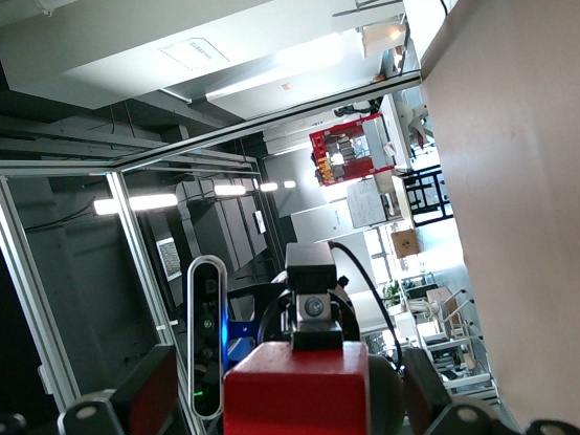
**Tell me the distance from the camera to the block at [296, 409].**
14.0 centimeters

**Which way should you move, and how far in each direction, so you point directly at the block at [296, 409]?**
0.2 centimeters to the right; 0.6 centimeters down

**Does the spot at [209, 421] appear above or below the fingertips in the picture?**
below

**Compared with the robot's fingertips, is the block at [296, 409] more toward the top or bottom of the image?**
bottom

